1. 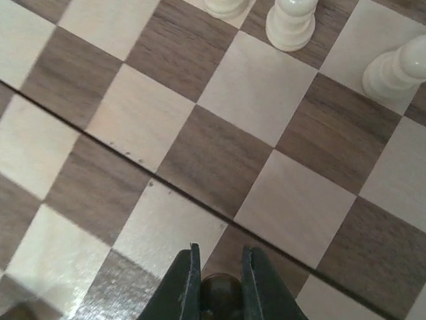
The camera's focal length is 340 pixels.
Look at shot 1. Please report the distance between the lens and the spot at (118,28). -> around 121mm
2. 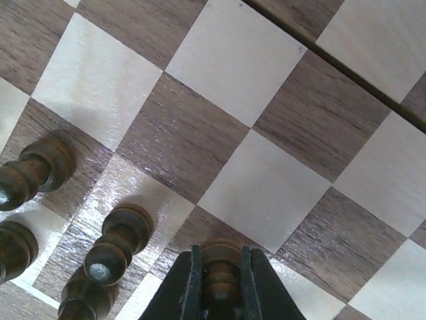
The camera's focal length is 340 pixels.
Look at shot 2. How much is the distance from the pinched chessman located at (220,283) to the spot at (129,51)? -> around 68mm
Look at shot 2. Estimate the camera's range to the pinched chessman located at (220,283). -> around 84mm
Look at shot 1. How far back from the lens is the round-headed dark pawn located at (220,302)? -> around 85mm
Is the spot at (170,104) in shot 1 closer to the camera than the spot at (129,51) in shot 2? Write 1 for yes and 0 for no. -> 0
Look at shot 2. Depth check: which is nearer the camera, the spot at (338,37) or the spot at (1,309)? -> the spot at (338,37)
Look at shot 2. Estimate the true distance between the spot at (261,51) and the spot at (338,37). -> around 22mm
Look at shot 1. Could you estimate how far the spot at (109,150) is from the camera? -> around 120mm
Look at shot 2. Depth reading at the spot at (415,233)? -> around 108mm
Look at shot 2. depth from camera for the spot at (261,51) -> around 96mm
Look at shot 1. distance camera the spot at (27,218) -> around 123mm
